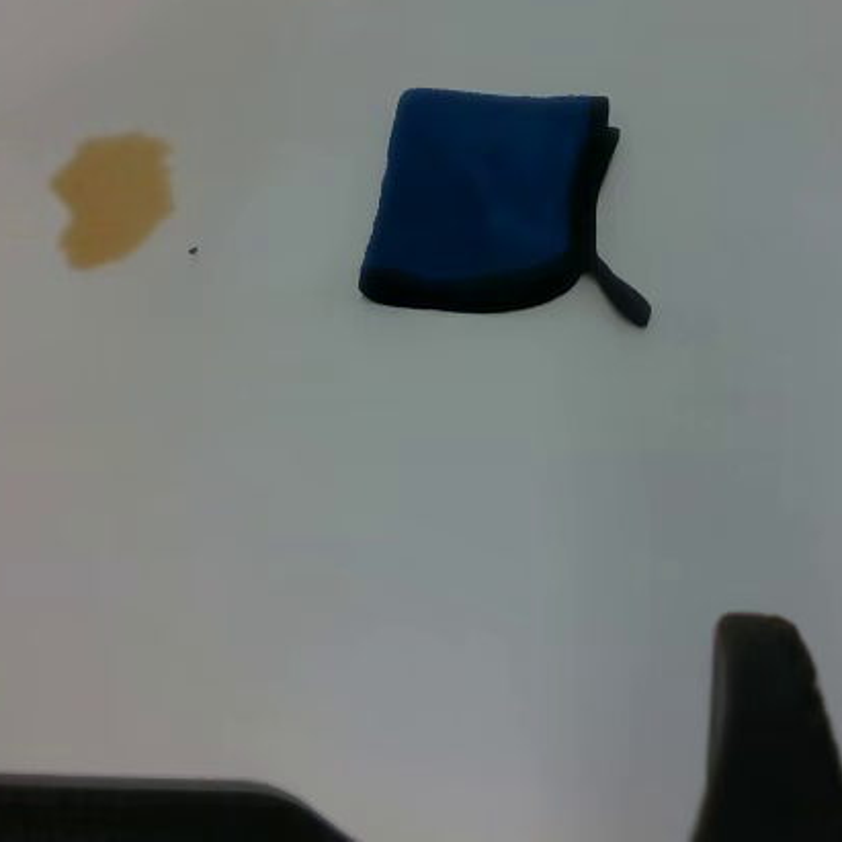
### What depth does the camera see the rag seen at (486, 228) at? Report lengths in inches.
Around 22.8 inches

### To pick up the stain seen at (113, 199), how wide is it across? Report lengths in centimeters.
Around 5.1 centimeters

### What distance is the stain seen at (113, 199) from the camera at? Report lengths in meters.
Around 0.608 meters

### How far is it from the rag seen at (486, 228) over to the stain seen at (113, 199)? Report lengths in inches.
Around 7.3 inches

